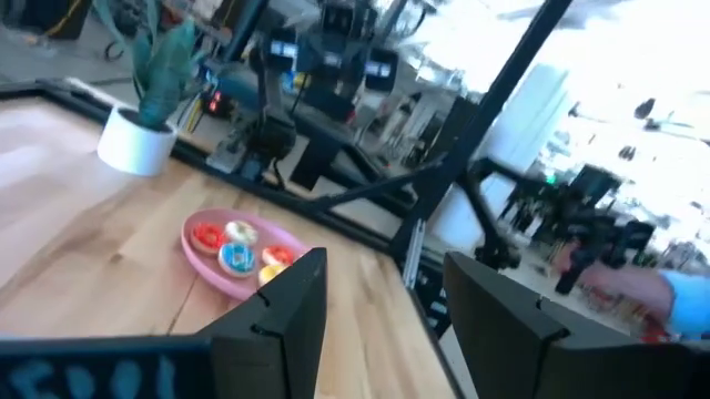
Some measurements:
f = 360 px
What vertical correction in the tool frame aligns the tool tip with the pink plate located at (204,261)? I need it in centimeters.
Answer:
16.0 centimeters down
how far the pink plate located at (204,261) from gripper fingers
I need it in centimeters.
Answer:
38.6 centimeters
